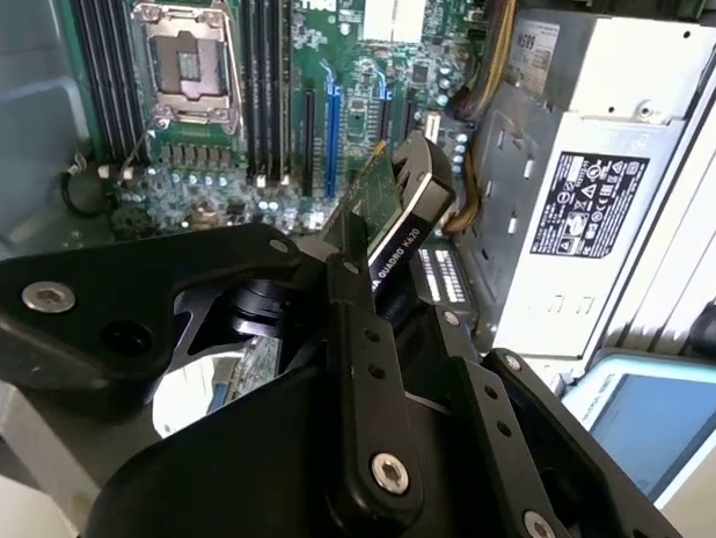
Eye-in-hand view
The distance between the camera and the spot at pixel (274, 164) comes out to 39.6 cm.
The camera is separated from the spot at pixel (141, 409) by 6.8 cm.
The distance from the camera to the spot at pixel (207, 283) is 8.8 cm.
Measured from the camera, the spot at pixel (206, 347) is 9.8 cm away.
